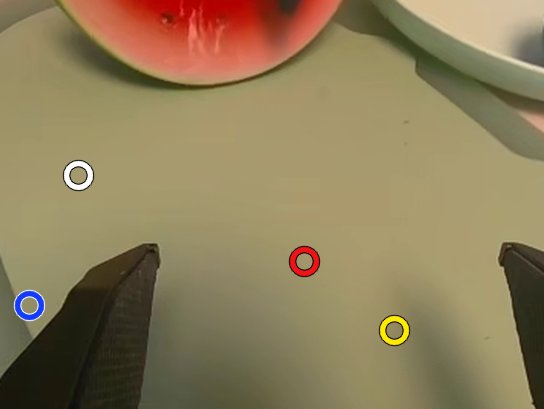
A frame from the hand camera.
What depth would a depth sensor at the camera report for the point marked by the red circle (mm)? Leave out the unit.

178

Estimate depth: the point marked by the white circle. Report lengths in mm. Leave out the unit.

195

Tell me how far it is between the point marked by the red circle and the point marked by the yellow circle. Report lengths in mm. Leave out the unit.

33

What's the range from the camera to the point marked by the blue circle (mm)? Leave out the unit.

159

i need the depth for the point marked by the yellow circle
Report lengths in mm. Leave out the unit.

163

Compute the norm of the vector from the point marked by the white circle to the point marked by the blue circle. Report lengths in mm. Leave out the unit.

51

